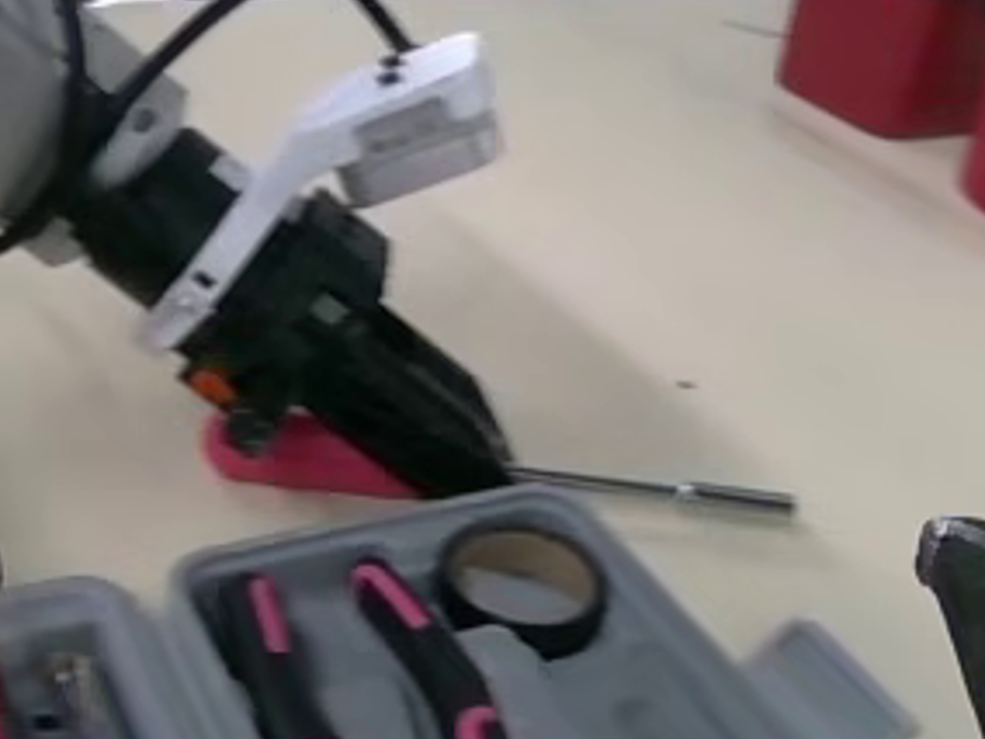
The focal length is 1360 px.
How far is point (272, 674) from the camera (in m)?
0.305
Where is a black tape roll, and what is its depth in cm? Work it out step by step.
Location: (511, 574)
Opposite edges: (441, 556), (605, 612)
Size in pixels = √((605 - 441)² + (612 - 556)²) = 173 px
True size ≈ 4.3 cm
Distance from the camera = focal length · true size / size in pixels = 1360 · 4.3 / 173 = 33.8 cm
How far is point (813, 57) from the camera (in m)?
0.687
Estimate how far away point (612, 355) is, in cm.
46.5
